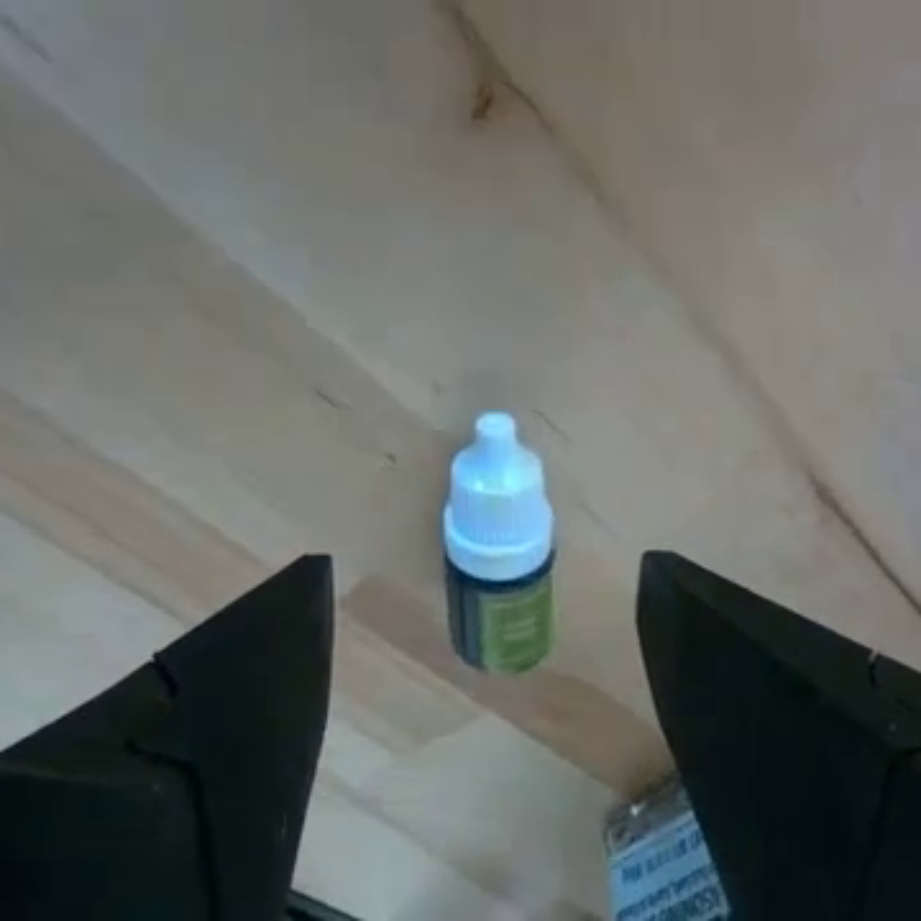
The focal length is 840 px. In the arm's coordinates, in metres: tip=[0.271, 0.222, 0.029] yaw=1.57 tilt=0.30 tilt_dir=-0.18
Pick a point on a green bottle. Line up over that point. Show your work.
Green bottle: at (500, 548)
Going straight down, the gripper lands at: (501, 489)
Gap right in the picture ≈ 0.000 m
Gap up in the picture ≈ -0.009 m
Picture right, in the arm's axes = (cos(yaw), sin(yaw)) = (cos(1.57), sin(1.57)) = (0.001, 1.000)
Picture up, in the arm's axes = (-sin(yaw), cos(yaw)) = (-1.000, 0.001)
Move = gap right * picture right + gap up * picture up = 0.000 * (0.001, 1.000) + (-0.009) * (-1.000, 0.001) = (0.009, 0.000) m
Target = tip + move = (0.271, 0.222) + (0.009, 0.000) = (0.280, 0.222) m
Length of the move = sqrt(0.009^2 + 0.000^2) = 0.009 m
Lined up before the move (within 0.02 m)? 0.009 < 0.02, so yes
